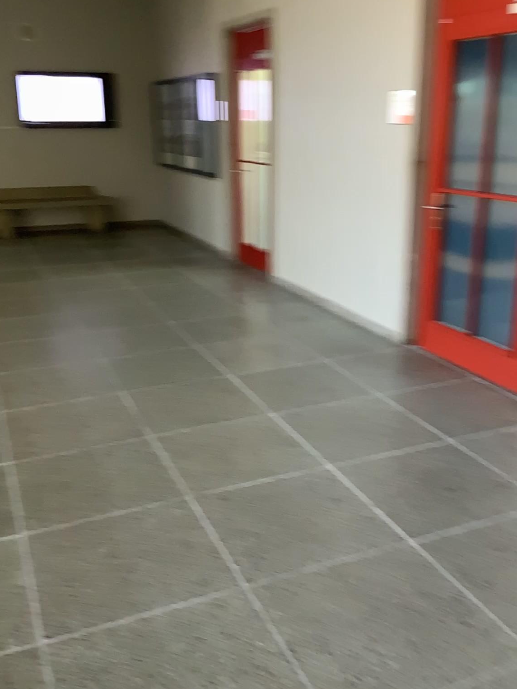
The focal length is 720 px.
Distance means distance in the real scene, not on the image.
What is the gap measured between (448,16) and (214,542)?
136 inches

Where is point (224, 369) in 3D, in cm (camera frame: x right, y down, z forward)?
(-22, 16, 461)

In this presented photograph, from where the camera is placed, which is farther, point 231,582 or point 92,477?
point 92,477

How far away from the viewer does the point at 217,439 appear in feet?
12.0

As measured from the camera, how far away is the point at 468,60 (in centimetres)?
433

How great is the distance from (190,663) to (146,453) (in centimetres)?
144

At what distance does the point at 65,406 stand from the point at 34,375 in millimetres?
589

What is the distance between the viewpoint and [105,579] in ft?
8.42

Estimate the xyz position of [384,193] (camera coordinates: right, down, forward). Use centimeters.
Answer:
(85, -102, 485)

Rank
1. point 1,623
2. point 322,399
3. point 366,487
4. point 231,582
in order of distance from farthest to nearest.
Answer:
point 322,399, point 366,487, point 231,582, point 1,623

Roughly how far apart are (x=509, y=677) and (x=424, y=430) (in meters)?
1.72

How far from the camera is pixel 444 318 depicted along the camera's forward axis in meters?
4.93

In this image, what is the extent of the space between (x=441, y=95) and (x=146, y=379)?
255 cm

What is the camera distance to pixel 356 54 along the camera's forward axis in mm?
4831

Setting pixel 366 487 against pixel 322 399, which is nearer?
pixel 366 487

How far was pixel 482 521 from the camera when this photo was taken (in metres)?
2.89

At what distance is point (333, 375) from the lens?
4482mm

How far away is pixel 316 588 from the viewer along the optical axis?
98.5 inches

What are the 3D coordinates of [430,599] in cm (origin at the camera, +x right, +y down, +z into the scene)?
(59, 86, 244)

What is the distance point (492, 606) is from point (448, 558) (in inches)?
11.1

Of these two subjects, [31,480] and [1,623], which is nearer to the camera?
[1,623]

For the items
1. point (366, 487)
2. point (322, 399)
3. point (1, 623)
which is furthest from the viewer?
point (322, 399)

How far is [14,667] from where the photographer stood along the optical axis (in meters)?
2.17
